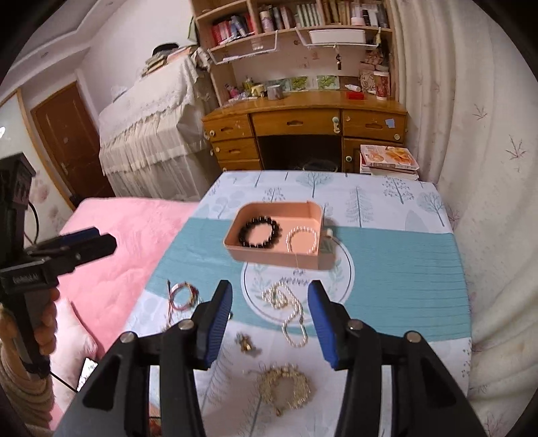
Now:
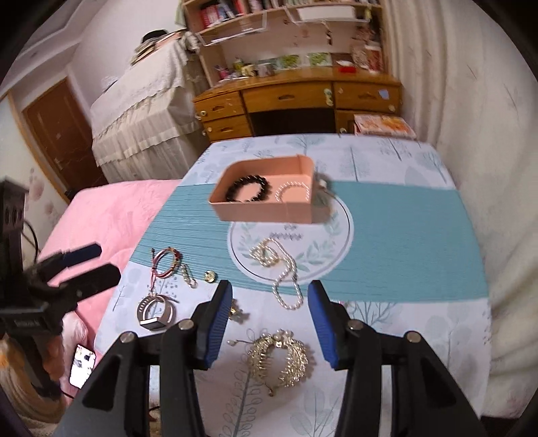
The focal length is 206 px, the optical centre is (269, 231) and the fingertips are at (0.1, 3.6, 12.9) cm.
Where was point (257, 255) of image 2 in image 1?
[268, 298]
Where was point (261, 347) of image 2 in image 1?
[271, 377]
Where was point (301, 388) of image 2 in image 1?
[304, 410]
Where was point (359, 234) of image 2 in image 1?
[359, 281]
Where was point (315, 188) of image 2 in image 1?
[322, 236]
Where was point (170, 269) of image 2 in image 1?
[187, 303]
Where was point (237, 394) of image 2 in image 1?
[250, 414]
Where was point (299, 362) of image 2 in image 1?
[302, 390]
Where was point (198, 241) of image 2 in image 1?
[213, 278]
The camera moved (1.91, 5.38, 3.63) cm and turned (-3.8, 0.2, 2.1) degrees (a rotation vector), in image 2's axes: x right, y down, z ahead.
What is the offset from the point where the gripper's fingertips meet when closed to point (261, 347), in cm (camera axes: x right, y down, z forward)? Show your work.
In image 1: (271, 377)
Lens distortion: too large to triangulate
Depth ≈ 22.0 cm
Right of the camera ≈ -1.0 cm
Down from the camera ≈ 13.9 cm
From the fingertips = (right, down, depth) - fingertips = (-1.0, 13.9, 22.0) - (0.1, 3.6, 12.9) = (-1.1, 10.3, 9.1) cm
Is that point where the fingertips would close? no
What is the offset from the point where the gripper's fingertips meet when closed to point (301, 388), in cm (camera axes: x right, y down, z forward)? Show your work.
In image 1: (304, 410)
Lens distortion: too large to triangulate
Depth ≈ 18.0 cm
Right of the camera ≈ 3.6 cm
Down from the camera ≈ 17.7 cm
From the fingertips = (right, down, depth) - fingertips = (3.6, 17.7, 18.0) - (0.1, 3.6, 12.9) = (3.5, 14.1, 5.1) cm
Is that point where the fingertips would close? no
